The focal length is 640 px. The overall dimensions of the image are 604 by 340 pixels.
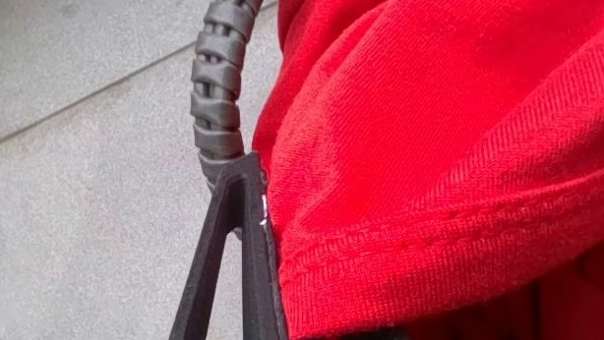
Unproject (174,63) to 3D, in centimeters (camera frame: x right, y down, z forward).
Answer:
(-12.1, -10.0, 59.6)

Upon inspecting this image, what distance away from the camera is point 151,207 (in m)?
0.63

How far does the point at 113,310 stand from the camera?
0.66 meters

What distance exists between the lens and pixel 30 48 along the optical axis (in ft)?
2.06

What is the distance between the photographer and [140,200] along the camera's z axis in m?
0.63

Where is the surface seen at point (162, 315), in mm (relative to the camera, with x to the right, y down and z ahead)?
(-146, 152, 645)

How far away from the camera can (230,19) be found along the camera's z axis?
16.7 centimetres

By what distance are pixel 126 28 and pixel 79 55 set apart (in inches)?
2.34

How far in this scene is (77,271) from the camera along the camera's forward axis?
2.170 ft

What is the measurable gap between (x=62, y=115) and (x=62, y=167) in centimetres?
5.5

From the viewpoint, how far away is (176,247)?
628 millimetres

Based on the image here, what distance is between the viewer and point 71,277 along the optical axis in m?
0.66

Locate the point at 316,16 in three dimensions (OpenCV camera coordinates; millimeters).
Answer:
(3, -41, 174)

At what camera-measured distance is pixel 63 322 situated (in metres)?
0.68
